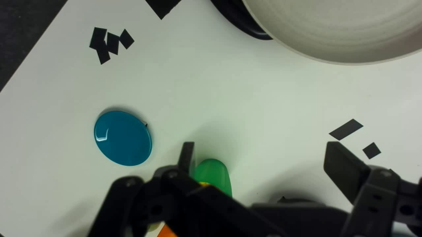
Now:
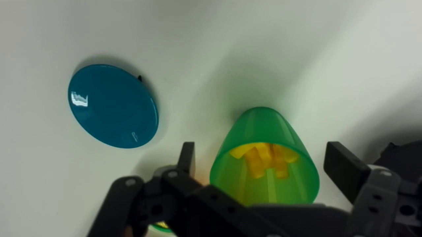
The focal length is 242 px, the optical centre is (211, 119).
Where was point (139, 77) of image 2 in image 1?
[146, 124]
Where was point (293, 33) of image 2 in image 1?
[238, 124]
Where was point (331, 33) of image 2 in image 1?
[256, 129]
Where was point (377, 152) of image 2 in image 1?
[275, 200]
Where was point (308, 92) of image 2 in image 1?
[241, 155]
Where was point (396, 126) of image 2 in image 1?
[285, 185]
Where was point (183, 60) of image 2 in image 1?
[174, 121]
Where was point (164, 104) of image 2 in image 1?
[155, 142]
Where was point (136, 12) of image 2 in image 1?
[155, 90]
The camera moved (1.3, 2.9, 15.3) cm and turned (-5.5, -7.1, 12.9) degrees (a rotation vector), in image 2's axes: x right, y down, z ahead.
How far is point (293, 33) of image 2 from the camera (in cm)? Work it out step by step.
Same point in image 1: (238, 124)
Lens distortion: small
Without the rotation = (238, 124) rotated by (5.5, 7.1, -12.9) degrees = (267, 91)
Disparity in y = 91 − 33 = 58 px
Pixels from centre = 91 − 119 = -28 px
Depth = (focal length × move down − pixels from centre × move ahead) / disparity = (242 × 2.9 − (-28) × 15.3) / 58 = (701.8 − (-428.4)) / 58 = 1130.2 / 58 = 19.5 cm
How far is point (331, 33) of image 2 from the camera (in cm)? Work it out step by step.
Same point in image 1: (256, 129)
Lens distortion: small
Without the rotation = (256, 129) rotated by (5.5, 7.1, -12.9) degrees = (286, 92)
Disparity in y = 92 − 33 = 59 px
Pixels from centre = 92 − 119 = -27 px
Depth = (focal length × move down − pixels from centre × move ahead) / disparity = (242 × 2.9 − (-27) × 15.3) / 59 = (701.8 − (-413.1)) / 59 = 1114.9 / 59 = 18.9 cm
